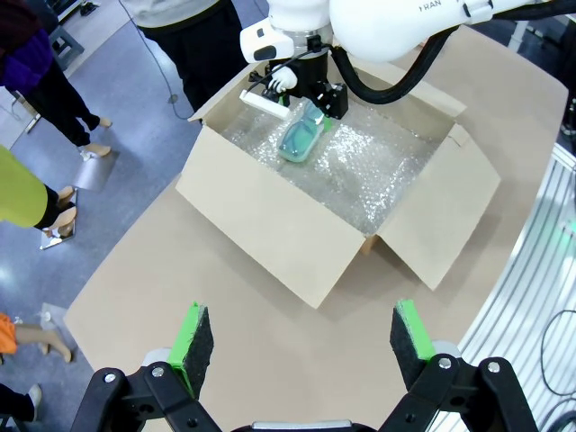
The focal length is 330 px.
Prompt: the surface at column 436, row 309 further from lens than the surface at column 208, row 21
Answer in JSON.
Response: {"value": false}

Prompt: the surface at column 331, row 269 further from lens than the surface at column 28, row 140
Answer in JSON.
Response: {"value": false}

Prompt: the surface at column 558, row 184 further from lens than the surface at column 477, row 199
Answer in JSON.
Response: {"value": true}

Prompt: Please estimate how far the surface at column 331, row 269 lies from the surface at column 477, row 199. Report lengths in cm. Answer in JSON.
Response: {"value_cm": 26.3}

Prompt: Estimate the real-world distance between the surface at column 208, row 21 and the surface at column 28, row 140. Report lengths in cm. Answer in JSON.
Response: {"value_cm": 257.1}

